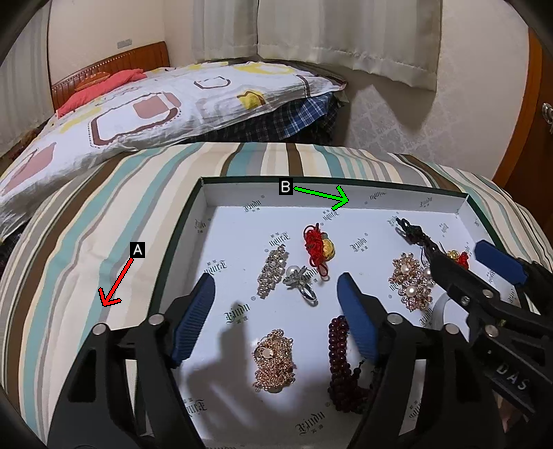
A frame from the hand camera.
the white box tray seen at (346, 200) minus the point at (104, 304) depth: 8.2 centimeters
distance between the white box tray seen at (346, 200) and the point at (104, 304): 24.9 centimeters
